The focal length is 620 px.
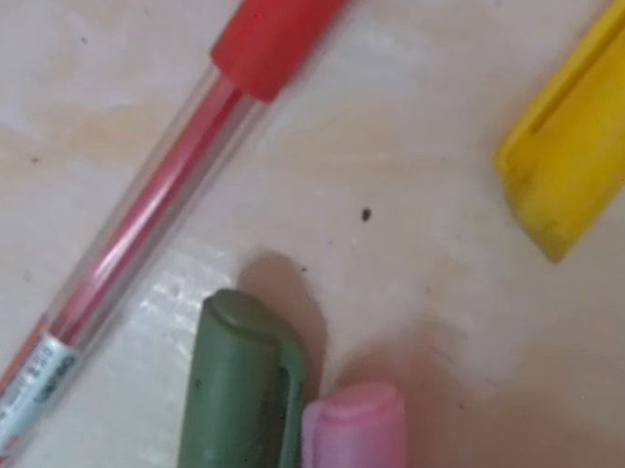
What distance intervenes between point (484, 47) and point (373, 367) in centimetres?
4.6

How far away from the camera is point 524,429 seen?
0.296ft

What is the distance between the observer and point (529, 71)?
0.078m

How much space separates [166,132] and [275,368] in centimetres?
3.6

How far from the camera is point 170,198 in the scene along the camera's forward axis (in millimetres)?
96

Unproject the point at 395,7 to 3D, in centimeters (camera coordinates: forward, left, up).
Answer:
(8.1, -1.1, 2.8)

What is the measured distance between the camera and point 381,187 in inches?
3.44

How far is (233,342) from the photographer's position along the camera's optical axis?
3.43 inches

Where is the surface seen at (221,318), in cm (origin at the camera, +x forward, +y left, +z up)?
(8.8, 1.2, -1.1)

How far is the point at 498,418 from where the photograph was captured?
91 mm

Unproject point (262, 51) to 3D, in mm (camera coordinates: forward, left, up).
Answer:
(80, 6, 22)

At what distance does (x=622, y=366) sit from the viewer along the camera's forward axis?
0.084 meters

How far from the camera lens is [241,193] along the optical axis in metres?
0.093

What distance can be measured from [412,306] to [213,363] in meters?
0.029

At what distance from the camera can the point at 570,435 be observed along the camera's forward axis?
8.8cm

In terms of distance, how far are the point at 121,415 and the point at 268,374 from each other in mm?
34

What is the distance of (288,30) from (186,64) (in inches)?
0.75

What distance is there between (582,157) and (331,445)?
0.153 feet
